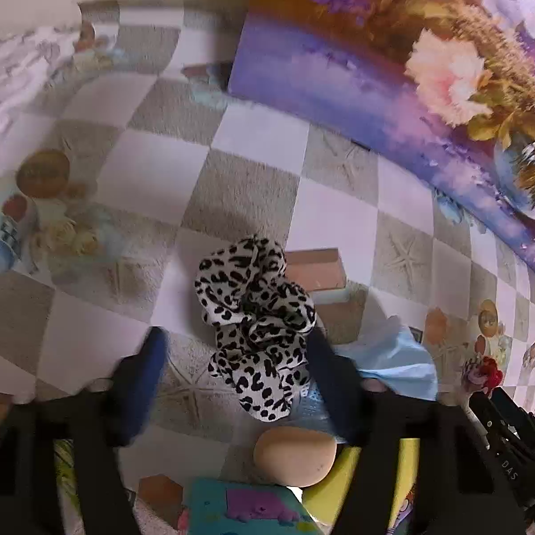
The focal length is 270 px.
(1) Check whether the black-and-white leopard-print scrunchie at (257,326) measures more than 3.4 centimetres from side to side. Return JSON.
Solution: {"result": true}
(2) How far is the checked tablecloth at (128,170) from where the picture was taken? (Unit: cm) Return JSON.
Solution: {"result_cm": 16.7}
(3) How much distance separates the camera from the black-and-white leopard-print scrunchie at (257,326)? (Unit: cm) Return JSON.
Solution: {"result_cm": 12.7}
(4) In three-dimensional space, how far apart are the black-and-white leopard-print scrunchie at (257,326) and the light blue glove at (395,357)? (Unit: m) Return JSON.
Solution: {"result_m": 0.082}
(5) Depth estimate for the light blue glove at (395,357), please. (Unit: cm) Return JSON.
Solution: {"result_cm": 12.6}
